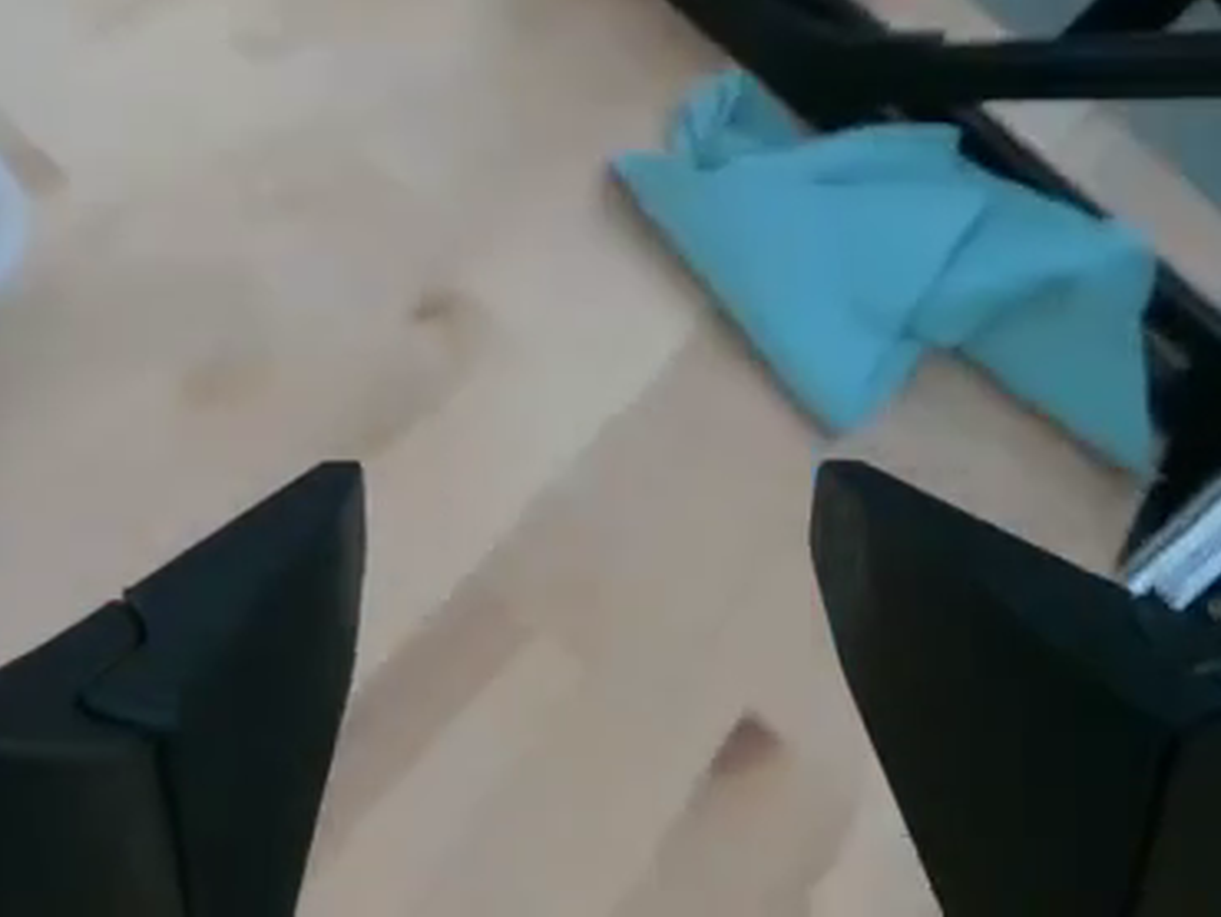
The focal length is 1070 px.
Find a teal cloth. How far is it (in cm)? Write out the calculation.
Location: (891, 273)
Edge pixels: (641, 214), (1144, 345)
Apparent span = √((1144 - 641)² + (345 - 214)²) = 520 px
True span ≈ 20.6 cm
Depth = focal length · true span / apparent span = 1070 · 20.6 / 520 = 42.4 cm
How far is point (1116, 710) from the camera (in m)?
0.062
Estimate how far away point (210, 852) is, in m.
0.066
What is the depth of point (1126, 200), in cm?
53.1
